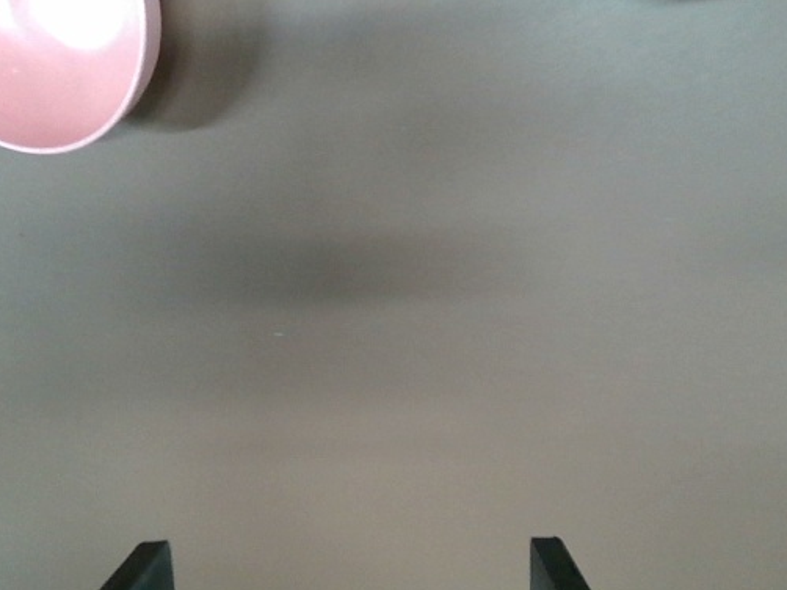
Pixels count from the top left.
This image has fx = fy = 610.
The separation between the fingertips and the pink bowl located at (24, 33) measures 0.322 meters.
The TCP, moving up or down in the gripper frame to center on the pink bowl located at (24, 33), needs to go 0.195 meters up.
